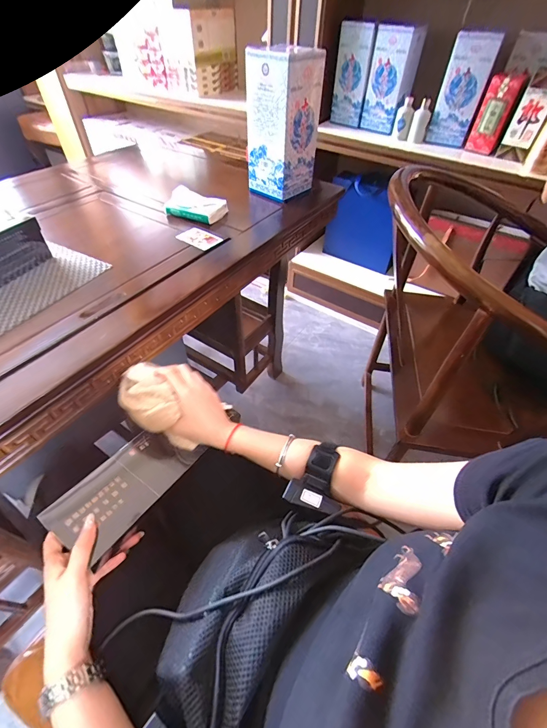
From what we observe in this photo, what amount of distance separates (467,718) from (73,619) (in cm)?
35.4

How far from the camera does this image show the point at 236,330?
1.002 m

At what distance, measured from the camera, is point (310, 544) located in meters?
0.345

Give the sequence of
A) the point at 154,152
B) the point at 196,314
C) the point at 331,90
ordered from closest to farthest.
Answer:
the point at 196,314 → the point at 331,90 → the point at 154,152

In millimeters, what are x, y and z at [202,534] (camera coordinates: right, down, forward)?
(-112, 270, 517)

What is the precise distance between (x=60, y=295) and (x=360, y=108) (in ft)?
4.302

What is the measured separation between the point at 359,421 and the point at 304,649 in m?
1.056

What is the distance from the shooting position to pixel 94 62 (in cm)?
197.7

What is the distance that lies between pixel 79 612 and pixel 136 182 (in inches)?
97.56

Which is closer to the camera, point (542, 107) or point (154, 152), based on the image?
point (542, 107)

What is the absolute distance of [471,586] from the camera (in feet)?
0.637

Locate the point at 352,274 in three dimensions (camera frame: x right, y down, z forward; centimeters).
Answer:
(38.7, -43.9, 159.4)

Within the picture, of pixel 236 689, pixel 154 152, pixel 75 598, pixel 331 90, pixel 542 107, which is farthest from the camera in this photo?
pixel 154 152

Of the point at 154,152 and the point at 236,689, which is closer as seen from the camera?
the point at 236,689

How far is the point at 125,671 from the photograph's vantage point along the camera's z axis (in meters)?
0.364

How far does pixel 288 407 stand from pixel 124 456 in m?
0.939

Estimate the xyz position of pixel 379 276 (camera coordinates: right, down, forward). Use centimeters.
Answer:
(49.2, -40.6, 151.2)

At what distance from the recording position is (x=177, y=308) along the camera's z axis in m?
0.596

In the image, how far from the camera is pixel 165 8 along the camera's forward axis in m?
1.349

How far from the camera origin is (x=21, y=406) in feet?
1.434

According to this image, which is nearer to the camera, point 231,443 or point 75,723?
point 75,723

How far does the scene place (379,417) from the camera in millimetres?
1288

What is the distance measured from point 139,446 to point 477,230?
4.598 ft
